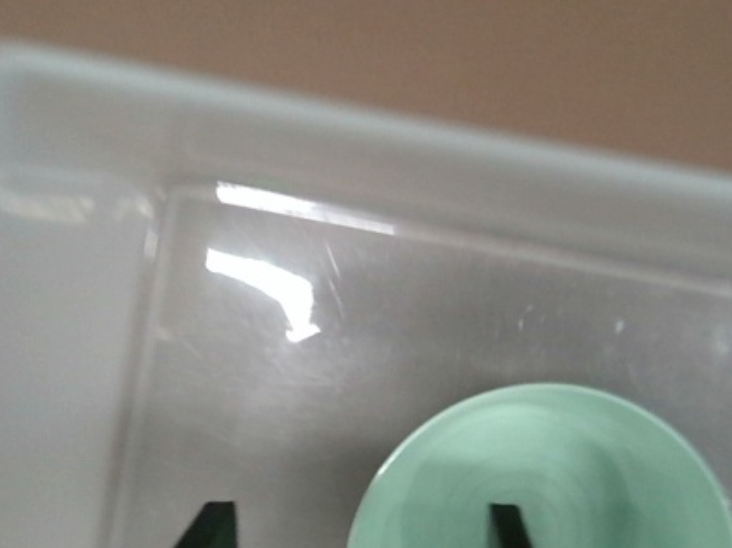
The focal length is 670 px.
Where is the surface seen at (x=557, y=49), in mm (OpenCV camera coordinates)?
(70, -82, 243)

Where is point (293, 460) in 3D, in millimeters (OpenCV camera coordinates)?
(-27, 69, 246)

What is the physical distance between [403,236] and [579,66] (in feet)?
0.293

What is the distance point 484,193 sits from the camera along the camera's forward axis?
0.656ft

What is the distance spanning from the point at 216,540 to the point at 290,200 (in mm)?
135

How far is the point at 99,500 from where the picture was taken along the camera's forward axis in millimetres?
244

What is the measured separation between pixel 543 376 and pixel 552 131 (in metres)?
0.089

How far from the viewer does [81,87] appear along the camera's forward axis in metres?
0.154

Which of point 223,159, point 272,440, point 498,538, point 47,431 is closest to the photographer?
point 498,538

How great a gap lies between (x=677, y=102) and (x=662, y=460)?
5.06 inches

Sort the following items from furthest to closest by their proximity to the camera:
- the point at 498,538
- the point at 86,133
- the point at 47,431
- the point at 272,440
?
1. the point at 272,440
2. the point at 47,431
3. the point at 86,133
4. the point at 498,538

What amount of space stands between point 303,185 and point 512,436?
0.118 metres

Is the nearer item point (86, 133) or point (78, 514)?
point (86, 133)

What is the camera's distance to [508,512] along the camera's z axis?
0.484 feet

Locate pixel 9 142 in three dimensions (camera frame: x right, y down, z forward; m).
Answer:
(-0.082, -0.030, 0.159)

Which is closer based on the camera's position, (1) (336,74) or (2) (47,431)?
(2) (47,431)

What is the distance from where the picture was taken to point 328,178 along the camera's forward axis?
0.224 meters

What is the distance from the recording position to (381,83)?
24.7 cm

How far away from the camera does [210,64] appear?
0.251 metres

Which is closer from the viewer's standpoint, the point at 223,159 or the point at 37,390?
the point at 37,390

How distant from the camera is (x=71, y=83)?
0.152 metres

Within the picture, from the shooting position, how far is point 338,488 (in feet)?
0.802

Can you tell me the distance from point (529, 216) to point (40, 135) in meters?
0.145
